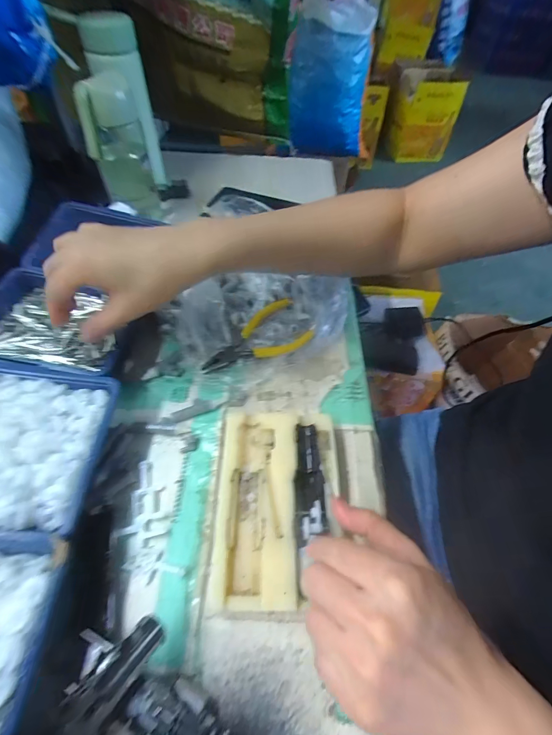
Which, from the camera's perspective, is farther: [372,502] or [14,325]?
[14,325]

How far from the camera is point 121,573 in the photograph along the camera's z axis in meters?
0.235

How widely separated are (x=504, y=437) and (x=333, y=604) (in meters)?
0.213

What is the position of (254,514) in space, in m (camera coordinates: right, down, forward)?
(-0.015, 0.106, 0.249)

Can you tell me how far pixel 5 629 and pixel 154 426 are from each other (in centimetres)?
15.0

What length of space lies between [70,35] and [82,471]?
47.8 centimetres

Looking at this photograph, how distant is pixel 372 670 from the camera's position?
0.485 feet

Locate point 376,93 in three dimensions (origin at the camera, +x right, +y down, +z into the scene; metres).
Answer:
(0.597, -1.636, 2.064)

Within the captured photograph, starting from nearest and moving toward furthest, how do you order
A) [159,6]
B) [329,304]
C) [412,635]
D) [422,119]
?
[412,635]
[329,304]
[159,6]
[422,119]

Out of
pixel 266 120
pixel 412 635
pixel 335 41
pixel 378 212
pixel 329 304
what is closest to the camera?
pixel 412 635

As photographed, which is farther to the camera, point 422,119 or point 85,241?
point 422,119

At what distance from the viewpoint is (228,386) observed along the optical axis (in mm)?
330

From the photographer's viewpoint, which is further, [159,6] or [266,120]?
[266,120]

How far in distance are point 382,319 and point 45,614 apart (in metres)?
0.749

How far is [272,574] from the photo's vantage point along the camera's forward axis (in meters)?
0.225

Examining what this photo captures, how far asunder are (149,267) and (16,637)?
222mm

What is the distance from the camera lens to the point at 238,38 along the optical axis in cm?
54.1

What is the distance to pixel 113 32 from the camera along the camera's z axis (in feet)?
1.281

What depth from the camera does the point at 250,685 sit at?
20.7 centimetres

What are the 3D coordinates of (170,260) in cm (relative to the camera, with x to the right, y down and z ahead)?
(-7.3, -7.5, 24.1)

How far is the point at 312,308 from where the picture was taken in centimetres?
35.7

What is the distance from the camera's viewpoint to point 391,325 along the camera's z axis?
0.782 meters

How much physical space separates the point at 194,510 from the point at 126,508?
0.168 ft
